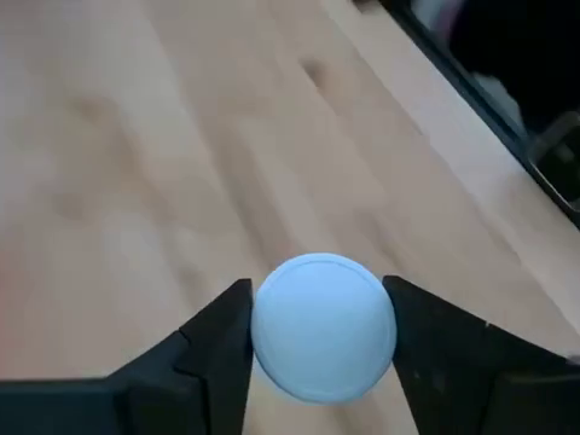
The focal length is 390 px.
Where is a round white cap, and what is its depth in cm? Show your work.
Pixel: (322, 314)
Opposite edges: (323, 254), (323, 402)
Apparent size = 402 - 254 = 148 px
Physical size ≈ 3.4 cm
Distance from the camera = focal length * physical size / apparent size = 390 * 3.4 / 148 = 9.0 cm
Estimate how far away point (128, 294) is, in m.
0.22
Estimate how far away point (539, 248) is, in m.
0.22
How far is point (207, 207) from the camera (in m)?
0.24
